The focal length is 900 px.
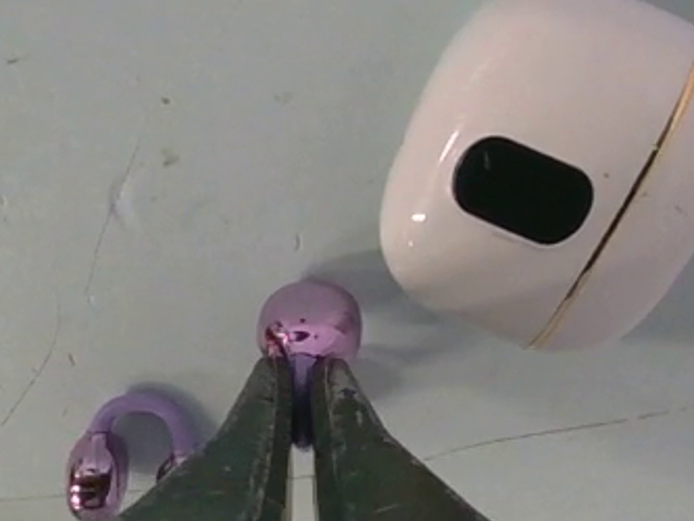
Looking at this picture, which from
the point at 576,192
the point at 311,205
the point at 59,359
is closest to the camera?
the point at 576,192

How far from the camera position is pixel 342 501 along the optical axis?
0.282 ft

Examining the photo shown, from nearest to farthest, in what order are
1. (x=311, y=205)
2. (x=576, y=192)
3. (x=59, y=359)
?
(x=576, y=192) < (x=311, y=205) < (x=59, y=359)

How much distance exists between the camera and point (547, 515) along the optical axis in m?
0.178

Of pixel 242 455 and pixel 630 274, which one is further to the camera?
pixel 630 274

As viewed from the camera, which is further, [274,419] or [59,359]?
[59,359]

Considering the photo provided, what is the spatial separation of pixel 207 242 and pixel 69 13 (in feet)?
0.146

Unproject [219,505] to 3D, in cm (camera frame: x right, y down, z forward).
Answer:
(-1.2, 2.3, 8.3)

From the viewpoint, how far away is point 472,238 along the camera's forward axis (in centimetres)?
12.7

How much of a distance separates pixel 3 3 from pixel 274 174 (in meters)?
0.052

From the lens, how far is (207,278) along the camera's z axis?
16.2 cm

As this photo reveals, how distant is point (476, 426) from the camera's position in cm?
17.0

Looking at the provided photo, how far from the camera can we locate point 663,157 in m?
0.120

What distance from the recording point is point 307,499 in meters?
0.086

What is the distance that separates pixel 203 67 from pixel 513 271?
0.059m

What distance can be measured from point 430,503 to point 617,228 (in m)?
0.056

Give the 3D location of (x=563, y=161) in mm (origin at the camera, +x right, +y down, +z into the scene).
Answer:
(29, -13, 121)

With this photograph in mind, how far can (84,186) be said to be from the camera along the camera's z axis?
0.156 metres

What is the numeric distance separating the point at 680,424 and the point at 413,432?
0.159 feet

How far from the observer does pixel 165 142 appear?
0.151m

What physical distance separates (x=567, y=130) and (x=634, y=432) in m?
0.072

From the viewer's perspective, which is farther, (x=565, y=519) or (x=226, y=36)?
(x=565, y=519)

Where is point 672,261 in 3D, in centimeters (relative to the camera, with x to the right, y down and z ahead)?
(4.6, 0.0, 12.8)
